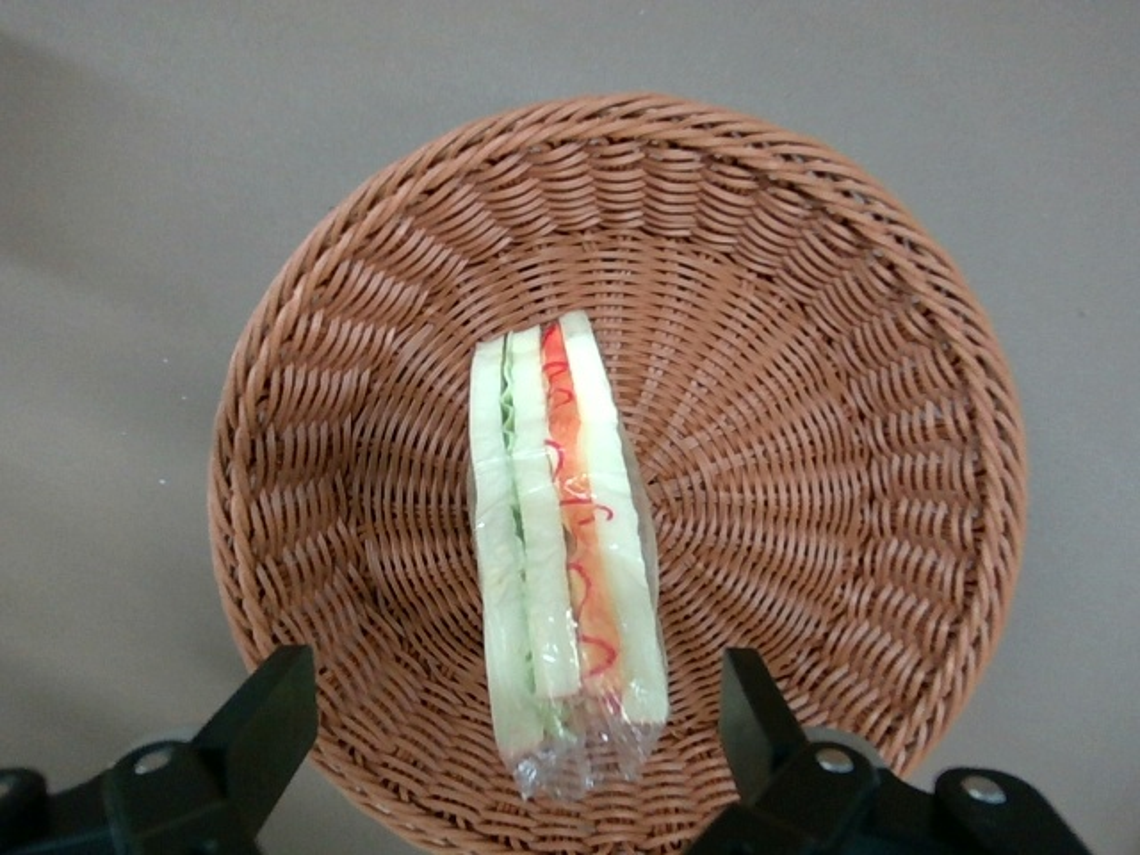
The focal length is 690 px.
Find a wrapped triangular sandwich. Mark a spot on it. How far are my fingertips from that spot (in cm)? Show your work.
Where the fingertips would meet: pixel (523, 658), depth ~ 16.3 cm
Wrapped triangular sandwich: pixel (561, 554), depth ~ 20.0 cm
Ahead = object depth - fingertip depth = 20.0 - 16.3 = 3.7 cm
Right of the fingertips ~ 0.8 cm
Down from the fingertips ~ -1.8 cm
Total distance = sqrt(ahead**2 + right**2 + down**2) = sqrt(3.7**2 + 0.8**2 + (-1.8)**2) = 4.2 cm
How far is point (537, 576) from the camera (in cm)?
19.7
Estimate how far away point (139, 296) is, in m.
0.29
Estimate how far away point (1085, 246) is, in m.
0.29
